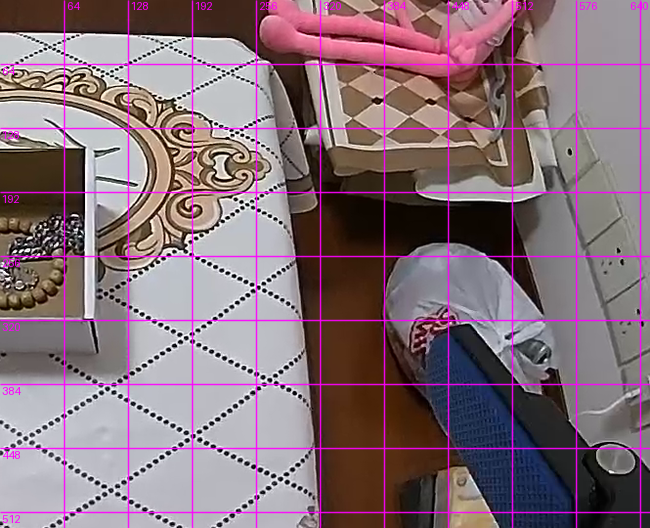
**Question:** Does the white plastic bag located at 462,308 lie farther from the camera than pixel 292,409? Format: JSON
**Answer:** {"result": true}

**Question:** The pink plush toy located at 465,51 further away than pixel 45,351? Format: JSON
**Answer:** {"result": true}

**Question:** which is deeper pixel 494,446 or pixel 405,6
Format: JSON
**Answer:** {"result": "pixel 405,6"}

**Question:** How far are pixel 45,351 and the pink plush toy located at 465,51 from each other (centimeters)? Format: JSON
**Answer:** {"result_cm": 66.0}

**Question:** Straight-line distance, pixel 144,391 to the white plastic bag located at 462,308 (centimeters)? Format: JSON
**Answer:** {"result_cm": 53.4}

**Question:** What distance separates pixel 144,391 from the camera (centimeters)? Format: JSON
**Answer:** {"result_cm": 37.9}

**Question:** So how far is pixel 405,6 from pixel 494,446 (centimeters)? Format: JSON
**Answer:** {"result_cm": 96.1}

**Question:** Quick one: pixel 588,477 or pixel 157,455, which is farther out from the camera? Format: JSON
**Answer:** {"result": "pixel 157,455"}

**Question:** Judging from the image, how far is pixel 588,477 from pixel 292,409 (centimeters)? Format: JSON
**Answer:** {"result_cm": 33.4}

